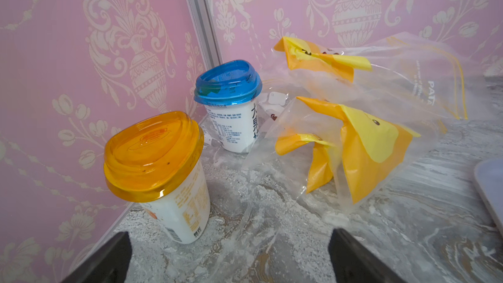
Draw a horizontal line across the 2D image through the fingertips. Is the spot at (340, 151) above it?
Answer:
Yes.
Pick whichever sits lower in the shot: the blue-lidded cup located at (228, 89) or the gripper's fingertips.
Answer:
The gripper's fingertips are lower in the shot.
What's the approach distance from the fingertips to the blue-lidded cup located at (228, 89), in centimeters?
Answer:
Roughly 19.0 centimeters ahead of the tips.
